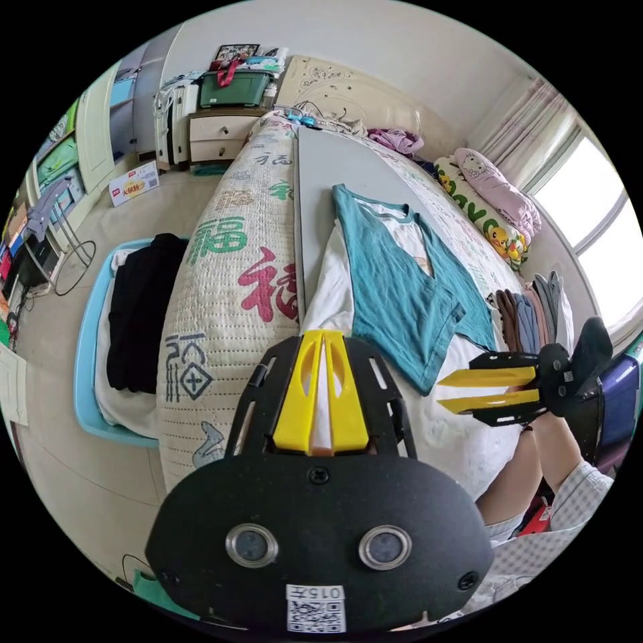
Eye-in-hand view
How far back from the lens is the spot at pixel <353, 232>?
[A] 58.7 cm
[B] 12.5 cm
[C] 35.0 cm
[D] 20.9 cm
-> C
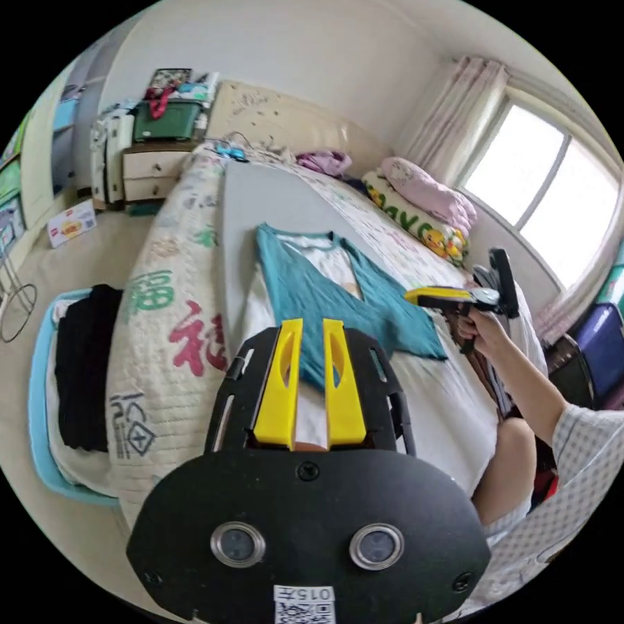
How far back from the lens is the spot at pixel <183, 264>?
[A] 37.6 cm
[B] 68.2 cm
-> A
